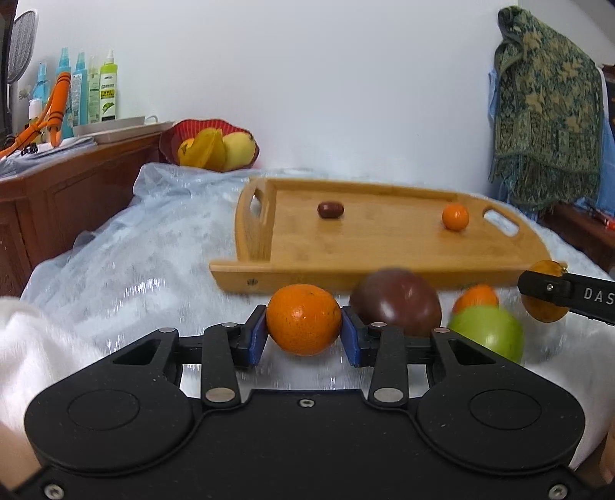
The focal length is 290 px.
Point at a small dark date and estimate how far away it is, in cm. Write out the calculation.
Pixel: (331, 210)
Edge pixels: (316, 210), (344, 210)
Apparent size = 344 - 316 = 28 px
Physical size ≈ 3.3 cm
Distance from the camera = focal length * physical size / apparent size = 290 * 3.3 / 28 = 34.2 cm
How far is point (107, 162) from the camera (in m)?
0.363
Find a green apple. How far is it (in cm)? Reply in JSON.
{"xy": [486, 333], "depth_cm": 13.7}
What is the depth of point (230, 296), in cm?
21.3
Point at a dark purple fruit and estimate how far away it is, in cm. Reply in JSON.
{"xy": [396, 304], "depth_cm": 16.4}
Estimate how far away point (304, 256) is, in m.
0.258
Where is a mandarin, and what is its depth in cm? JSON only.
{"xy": [304, 319], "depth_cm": 12.8}
